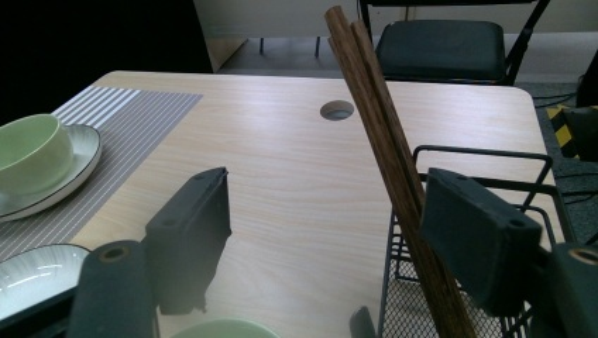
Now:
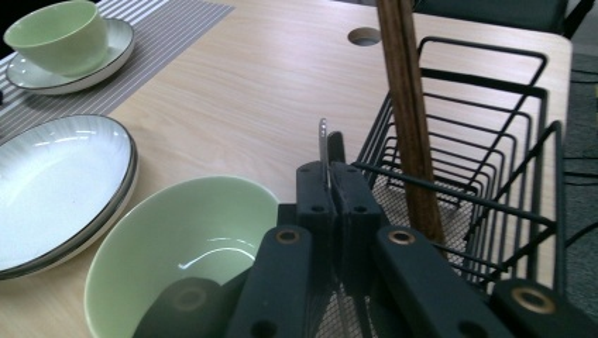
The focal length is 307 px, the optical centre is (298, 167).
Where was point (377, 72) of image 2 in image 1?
[357, 147]
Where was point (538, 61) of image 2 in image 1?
[507, 115]
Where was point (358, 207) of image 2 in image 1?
on the gripper
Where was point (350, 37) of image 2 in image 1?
[322, 112]
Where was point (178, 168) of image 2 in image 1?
hidden
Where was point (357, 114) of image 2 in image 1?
[347, 197]
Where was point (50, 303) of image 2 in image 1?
out of view
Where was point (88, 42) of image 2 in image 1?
[50, 158]
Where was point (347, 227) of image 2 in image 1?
out of view
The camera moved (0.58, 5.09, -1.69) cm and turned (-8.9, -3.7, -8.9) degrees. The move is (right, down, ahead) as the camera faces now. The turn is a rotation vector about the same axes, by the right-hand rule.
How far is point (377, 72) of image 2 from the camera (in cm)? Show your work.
In image 1: (357, 147)
Lens distortion: small
With the camera's turn undone = (357, 147) rotated by (8.9, 3.7, 8.9) degrees = (386, 109)
Parallax in y = 109 − 72 = 37 px
Pixels from centre = 109 − 167 = -58 px
Depth = (focal length × move down − pixels from centre × move ahead) ÷ parallax = (307 × 5.09 − (-58) × (-1.69)) ÷ 37 = (1562.63 − 98.02) ÷ 37 = 1464.61 ÷ 37 = 39.6 cm
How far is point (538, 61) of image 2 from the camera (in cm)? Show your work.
In image 1: (507, 115)
Lens distortion: small
With the camera's turn undone = (507, 115) rotated by (8.9, 3.7, 8.9) degrees = (555, 99)
Parallax in y = 99 − 61 = 38 px
Pixels from centre = 99 − 167 = -68 px
Depth = (focal length × move down − pixels from centre × move ahead) ÷ parallax = (307 × 5.09 − (-68) × (-1.69)) ÷ 38 = (1562.63 − 114.92) ÷ 38 = 1447.71 ÷ 38 = 38.1 cm
